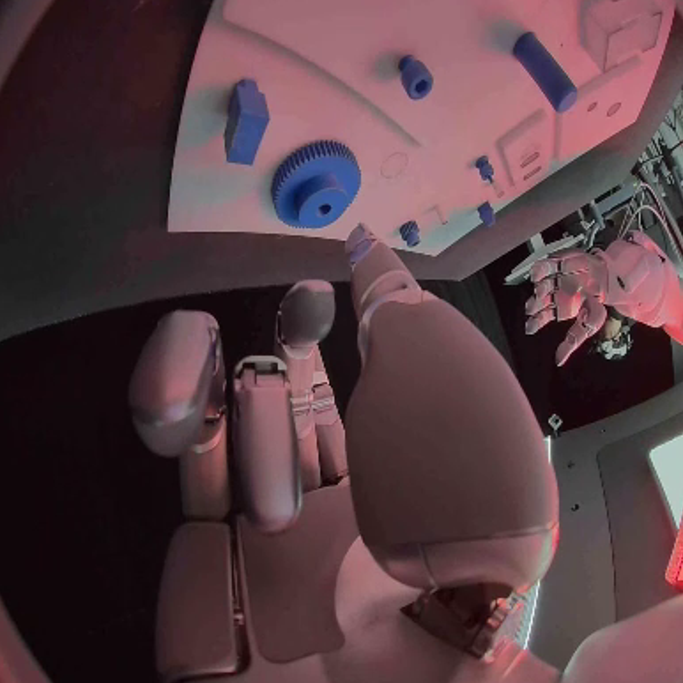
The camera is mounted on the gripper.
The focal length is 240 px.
**Question:** In this picture, how far from the camera is the blue block seen at 246,119, in cm?
**Answer:** 7.1 cm

**Question:** Is the distance from the camera to point 514,160 greater than the distance to the gear seen at 314,184?
**Answer:** Yes

**Question:** Is point 154,225 nearer than 6.2 cm to the camera or not?
**Answer:** No

**Question:** Tell me which of point 558,464 and point 354,214 sits nearer to the lens.
**Answer:** Point 354,214

**Question:** What is the true 3D distance from the blue block seen at 246,119 to the gear seen at 314,184, in cm?
**Answer:** 6.0 cm

